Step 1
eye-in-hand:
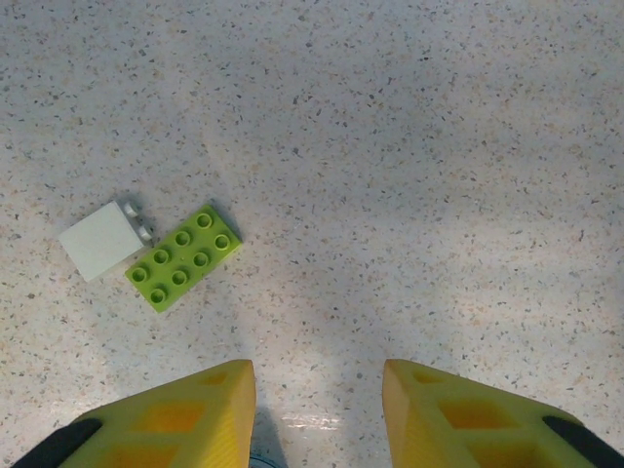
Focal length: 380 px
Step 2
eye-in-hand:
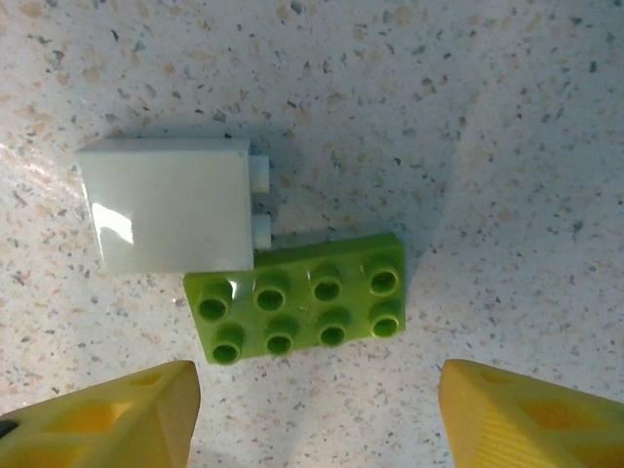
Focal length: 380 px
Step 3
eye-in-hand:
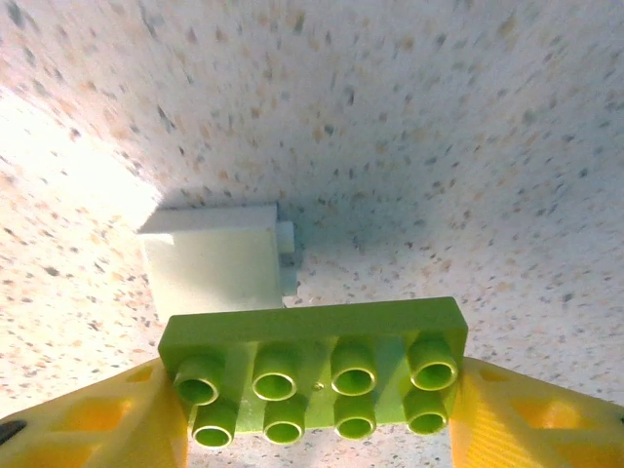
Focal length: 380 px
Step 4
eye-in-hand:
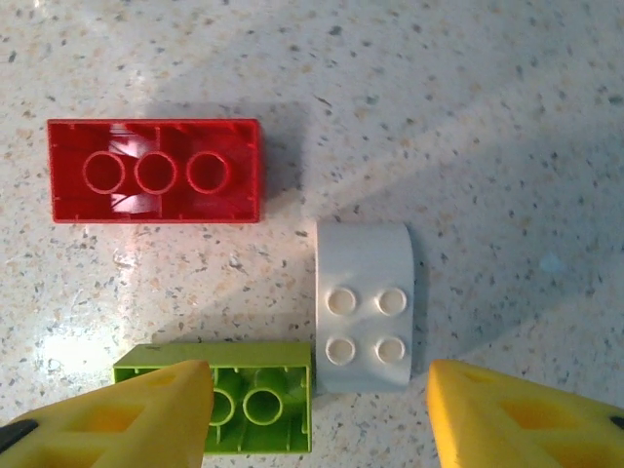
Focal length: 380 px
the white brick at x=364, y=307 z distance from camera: 0.12 meters
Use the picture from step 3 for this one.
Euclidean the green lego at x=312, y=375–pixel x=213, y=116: 0.07 meters
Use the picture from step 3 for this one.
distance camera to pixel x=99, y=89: 0.10 meters
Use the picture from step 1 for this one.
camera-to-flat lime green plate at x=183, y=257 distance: 0.22 meters
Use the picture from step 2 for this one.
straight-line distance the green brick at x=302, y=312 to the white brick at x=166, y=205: 0.05 meters
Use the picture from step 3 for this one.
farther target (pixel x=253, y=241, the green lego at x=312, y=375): pixel x=253, y=241
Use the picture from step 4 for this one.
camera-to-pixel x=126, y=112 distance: 0.14 meters
